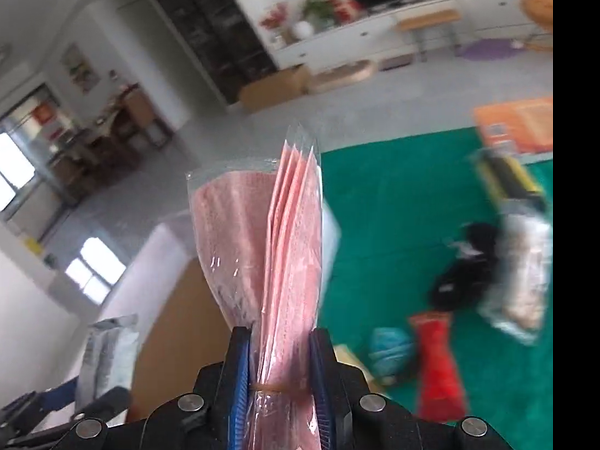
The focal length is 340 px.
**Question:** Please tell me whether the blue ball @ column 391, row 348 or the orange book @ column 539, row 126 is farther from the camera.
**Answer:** orange book

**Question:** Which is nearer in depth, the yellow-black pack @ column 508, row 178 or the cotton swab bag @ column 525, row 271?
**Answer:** cotton swab bag

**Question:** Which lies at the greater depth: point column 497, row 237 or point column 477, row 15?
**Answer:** point column 477, row 15

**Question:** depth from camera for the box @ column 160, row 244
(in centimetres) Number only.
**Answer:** 60.4

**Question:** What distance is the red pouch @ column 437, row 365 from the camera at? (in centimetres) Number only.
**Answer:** 25.8

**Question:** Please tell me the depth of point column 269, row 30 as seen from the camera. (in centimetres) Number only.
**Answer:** 296.3

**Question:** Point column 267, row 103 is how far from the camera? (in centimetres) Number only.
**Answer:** 306.6

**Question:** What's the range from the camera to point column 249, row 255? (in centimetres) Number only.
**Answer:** 12.2

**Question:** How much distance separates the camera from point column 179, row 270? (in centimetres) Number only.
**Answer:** 63.0

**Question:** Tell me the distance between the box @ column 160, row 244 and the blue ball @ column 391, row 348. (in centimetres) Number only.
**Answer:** 44.7

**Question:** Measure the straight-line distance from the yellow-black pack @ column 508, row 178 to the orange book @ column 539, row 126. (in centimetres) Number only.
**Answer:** 18.4

